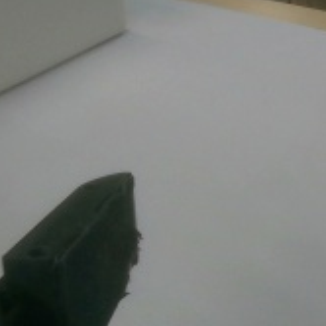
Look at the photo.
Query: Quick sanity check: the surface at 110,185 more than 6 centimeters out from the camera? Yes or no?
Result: yes
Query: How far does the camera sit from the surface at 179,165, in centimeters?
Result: 29.6 centimeters, roughly.
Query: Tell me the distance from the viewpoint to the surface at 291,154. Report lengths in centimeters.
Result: The surface at 291,154 sits about 28.4 centimeters away.
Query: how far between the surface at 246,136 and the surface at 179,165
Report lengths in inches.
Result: Roughly 2.1 inches.
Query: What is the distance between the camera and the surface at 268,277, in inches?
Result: Roughly 8.5 inches.
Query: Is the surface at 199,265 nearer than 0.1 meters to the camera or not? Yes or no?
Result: no
